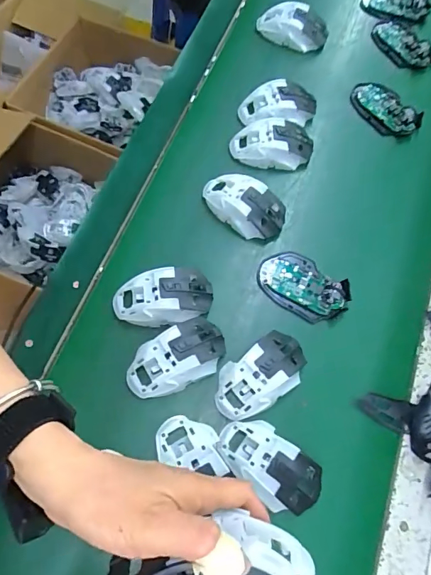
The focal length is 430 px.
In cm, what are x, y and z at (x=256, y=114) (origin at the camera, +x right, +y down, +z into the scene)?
(6.0, -25.1, 62.7)

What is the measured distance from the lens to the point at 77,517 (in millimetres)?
213

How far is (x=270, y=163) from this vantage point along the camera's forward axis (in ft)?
1.985

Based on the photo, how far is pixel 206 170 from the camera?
0.611 meters

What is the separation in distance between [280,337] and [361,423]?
0.432ft

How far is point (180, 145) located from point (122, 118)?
1.841 feet

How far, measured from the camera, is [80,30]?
3.868 feet

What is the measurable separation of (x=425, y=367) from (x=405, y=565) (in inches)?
8.45

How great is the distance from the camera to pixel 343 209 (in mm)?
592

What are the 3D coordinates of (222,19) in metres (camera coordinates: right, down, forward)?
(0.012, -0.432, 0.705)

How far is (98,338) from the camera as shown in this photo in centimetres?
51.7

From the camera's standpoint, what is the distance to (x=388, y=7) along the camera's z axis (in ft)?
2.452

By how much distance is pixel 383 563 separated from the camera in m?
0.428

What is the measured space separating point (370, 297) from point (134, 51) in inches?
40.25

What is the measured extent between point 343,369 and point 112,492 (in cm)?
34.9

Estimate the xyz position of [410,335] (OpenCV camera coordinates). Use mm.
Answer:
(241, 59, 523)

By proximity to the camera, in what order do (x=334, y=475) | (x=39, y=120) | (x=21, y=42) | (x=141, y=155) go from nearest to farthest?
(x=334, y=475), (x=141, y=155), (x=39, y=120), (x=21, y=42)

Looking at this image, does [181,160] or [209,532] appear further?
[181,160]

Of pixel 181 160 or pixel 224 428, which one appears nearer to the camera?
pixel 224 428

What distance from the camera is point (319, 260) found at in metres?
0.555

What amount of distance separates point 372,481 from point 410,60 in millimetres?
647

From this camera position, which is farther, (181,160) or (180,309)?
(181,160)

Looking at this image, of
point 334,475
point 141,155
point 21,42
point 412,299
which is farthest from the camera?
point 21,42
